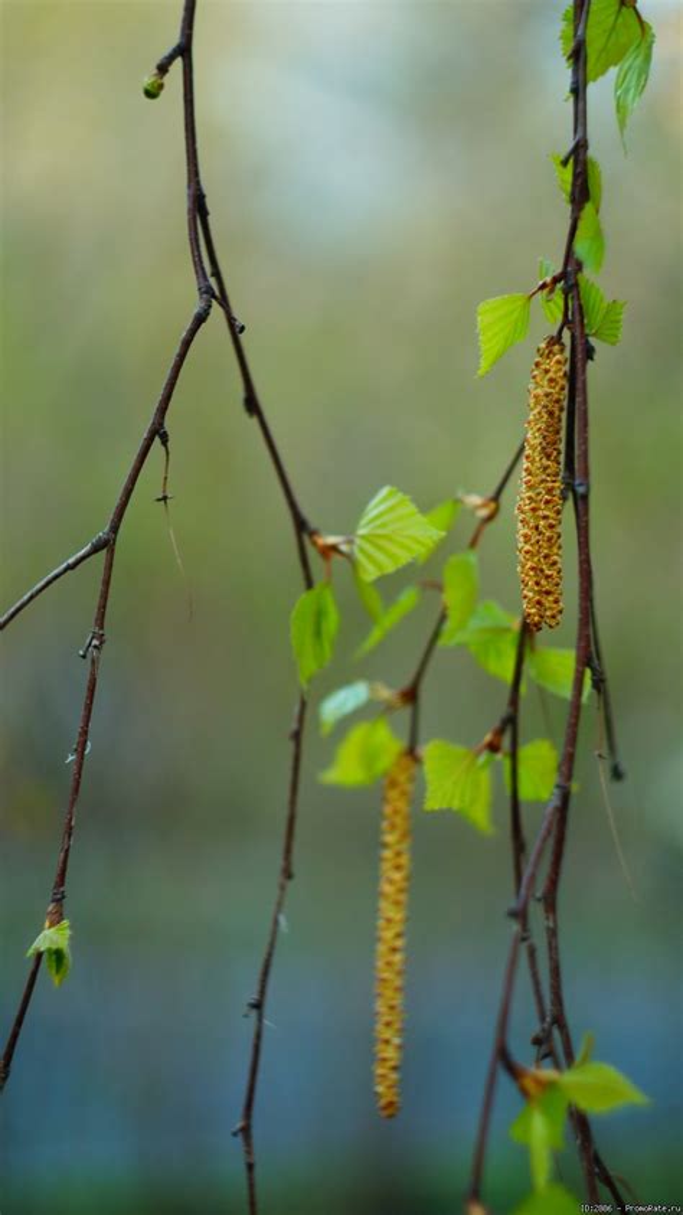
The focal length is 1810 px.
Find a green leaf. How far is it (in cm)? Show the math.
Location: (633, 77)
Endpoints: (621, 137), (649, 23)
Size in the image = √((649 − 621)² + (137 − 23)²) = 117 px
Actual size ≈ 1.7 cm
Depth = focal length × actual size / size in the image = 1810 × 1.7 / 117 = 26.3 cm
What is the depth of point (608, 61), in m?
0.271
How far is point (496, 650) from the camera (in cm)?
31.3
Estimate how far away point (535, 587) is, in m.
0.250
